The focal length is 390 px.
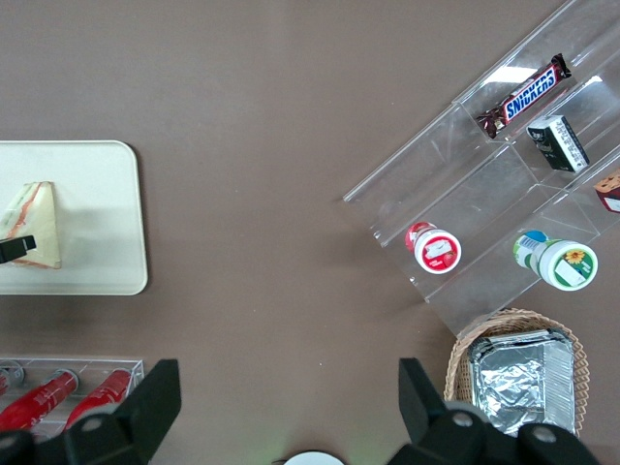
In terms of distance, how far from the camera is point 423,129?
0.572 m

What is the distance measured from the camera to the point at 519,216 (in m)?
0.597

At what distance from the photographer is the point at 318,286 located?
628 millimetres

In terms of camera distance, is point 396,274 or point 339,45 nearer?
point 339,45

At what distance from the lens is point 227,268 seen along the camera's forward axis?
24.73 inches

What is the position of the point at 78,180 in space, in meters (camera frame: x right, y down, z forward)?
(-0.371, -0.077, 0.606)

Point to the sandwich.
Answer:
(31, 224)

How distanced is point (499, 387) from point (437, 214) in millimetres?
267

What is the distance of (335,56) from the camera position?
55.8 cm

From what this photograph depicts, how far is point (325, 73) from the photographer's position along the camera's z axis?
56.3 cm

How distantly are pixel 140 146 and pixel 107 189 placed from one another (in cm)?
8.8

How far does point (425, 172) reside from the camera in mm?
586

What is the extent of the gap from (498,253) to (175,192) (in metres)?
0.494

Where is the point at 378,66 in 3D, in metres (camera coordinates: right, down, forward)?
(0.090, -0.237, 0.559)

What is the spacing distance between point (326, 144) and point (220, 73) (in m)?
0.188

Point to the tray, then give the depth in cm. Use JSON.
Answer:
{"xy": [97, 193], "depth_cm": 60.7}

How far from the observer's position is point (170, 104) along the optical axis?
1.903 ft

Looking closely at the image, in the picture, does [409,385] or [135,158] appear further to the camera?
[135,158]

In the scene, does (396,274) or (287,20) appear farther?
(396,274)
